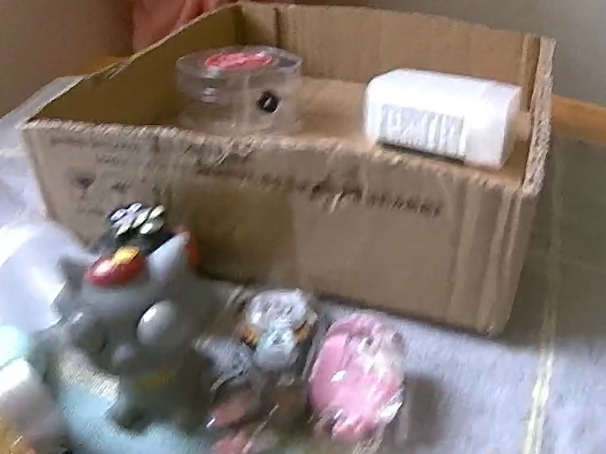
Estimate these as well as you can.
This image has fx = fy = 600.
What does the pink toy at <355, 382> measure across?
[A] 2.1 centimetres
[B] 3.5 centimetres
=> B
From where this photo was taken, how far away is the grey toy at <135, 308>?
[A] 32.7 centimetres
[B] 20.1 centimetres
=> B
